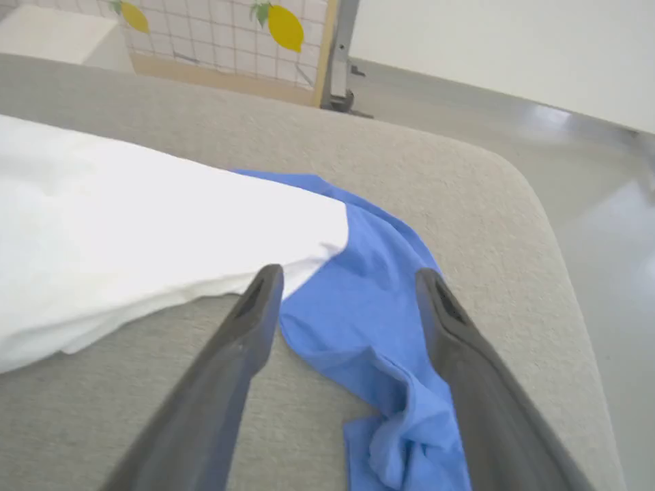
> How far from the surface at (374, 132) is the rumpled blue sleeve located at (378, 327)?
Straight line: 22.5 cm.
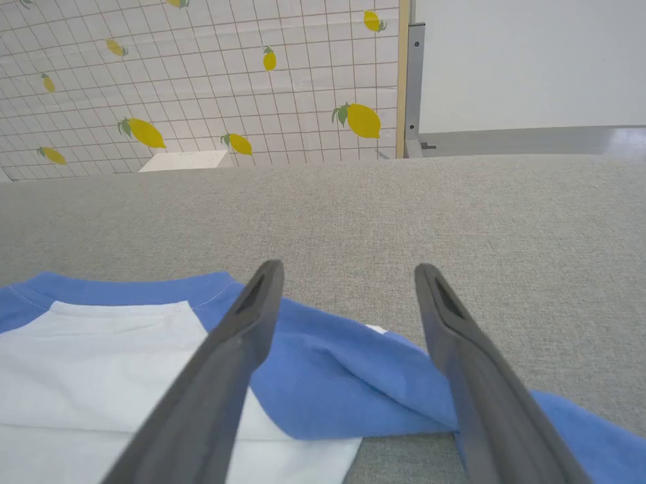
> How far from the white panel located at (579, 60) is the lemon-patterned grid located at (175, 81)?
Straight line: 101.1 cm.
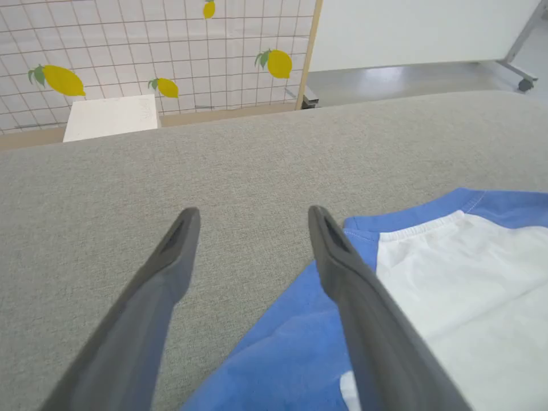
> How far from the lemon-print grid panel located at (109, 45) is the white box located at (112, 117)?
Straight line: 16.9 cm.
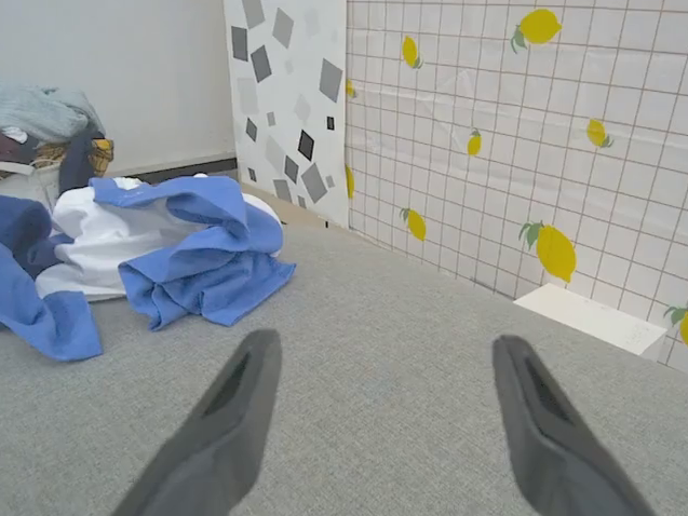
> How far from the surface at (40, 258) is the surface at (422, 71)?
Straight line: 80.6 cm.
